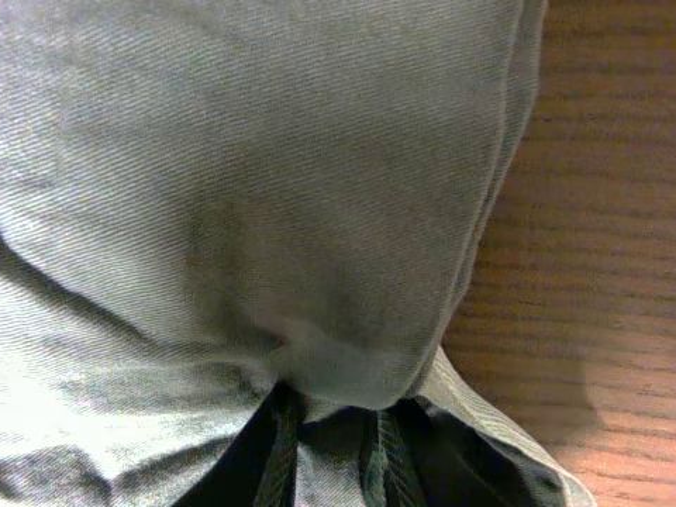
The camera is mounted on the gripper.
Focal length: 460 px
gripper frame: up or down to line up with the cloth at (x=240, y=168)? up
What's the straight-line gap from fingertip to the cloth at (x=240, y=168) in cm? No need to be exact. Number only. 5
